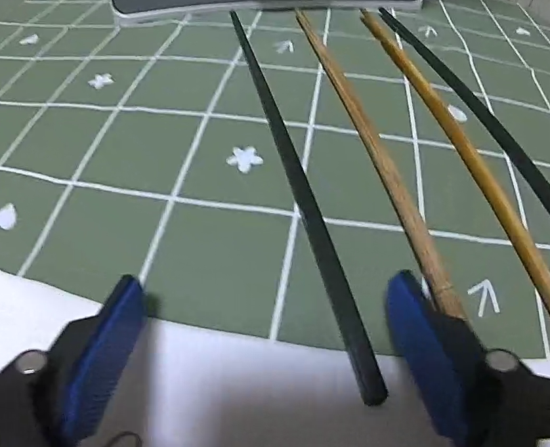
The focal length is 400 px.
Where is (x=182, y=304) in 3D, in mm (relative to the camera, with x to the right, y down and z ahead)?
(-30, 27, 127)

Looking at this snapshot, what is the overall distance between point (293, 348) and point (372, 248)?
4.6cm

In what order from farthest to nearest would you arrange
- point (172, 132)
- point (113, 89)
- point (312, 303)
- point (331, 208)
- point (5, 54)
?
1. point (5, 54)
2. point (113, 89)
3. point (172, 132)
4. point (331, 208)
5. point (312, 303)

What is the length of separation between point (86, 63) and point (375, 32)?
0.19m

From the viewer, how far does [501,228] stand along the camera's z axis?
0.476 feet

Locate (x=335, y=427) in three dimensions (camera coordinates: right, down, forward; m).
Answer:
(0.017, 0.058, 0.104)

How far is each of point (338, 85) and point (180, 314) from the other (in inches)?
5.42

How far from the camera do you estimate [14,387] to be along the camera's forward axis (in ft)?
0.21

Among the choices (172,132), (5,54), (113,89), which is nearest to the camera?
(172,132)

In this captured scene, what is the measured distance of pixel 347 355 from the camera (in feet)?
0.38

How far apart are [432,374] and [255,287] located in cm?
6.5

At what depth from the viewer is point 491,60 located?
22.8 centimetres

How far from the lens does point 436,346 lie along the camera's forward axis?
8.6 cm

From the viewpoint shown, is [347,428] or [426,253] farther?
[426,253]

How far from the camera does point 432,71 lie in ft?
0.69

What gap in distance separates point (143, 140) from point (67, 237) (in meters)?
0.06

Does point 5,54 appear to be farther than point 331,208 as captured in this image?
Yes

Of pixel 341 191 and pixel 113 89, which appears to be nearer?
pixel 341 191

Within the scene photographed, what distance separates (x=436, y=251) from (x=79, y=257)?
0.13 meters

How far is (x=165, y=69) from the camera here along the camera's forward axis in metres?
0.21

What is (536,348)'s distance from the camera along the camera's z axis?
0.374 ft

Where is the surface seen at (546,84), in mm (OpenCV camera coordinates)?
(184, -87, 214)

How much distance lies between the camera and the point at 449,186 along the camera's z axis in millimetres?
158
